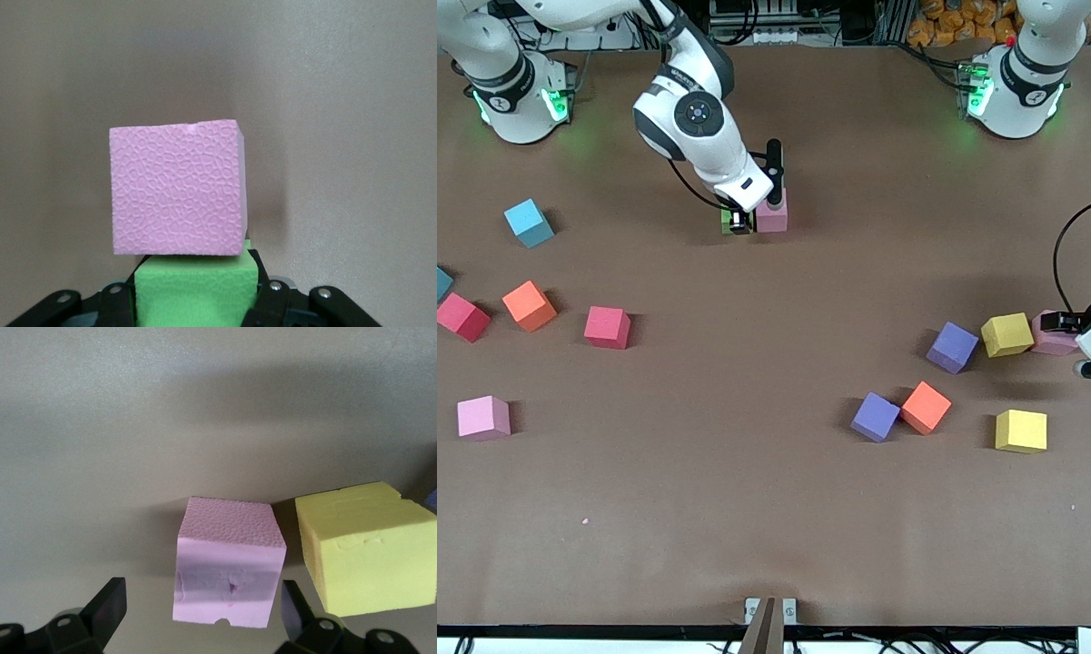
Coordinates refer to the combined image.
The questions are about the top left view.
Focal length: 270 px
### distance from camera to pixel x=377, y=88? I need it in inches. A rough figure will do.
7 in

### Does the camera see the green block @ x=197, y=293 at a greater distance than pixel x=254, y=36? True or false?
false

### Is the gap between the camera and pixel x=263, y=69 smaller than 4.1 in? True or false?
false

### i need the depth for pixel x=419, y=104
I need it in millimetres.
165 mm

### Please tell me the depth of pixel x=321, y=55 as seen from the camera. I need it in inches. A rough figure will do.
7 in

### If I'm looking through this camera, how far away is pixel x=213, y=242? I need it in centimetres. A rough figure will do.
11 cm

